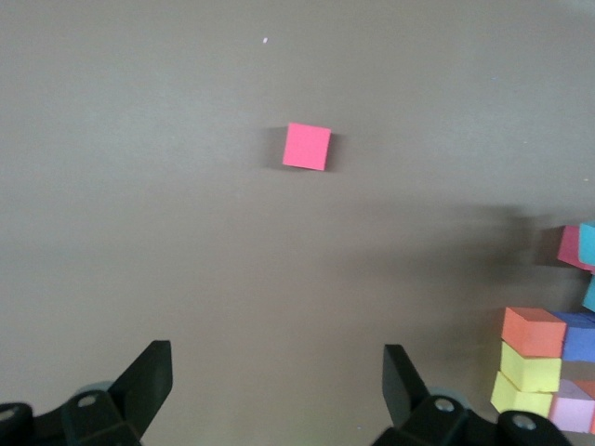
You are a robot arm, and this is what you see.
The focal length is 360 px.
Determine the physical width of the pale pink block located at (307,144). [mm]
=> Probably around 61 mm.
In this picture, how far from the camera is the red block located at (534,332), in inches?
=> Close to 22.3 in.
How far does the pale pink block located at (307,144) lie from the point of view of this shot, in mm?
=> 516 mm from the camera.
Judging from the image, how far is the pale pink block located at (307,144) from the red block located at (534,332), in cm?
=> Just about 46.3 cm.
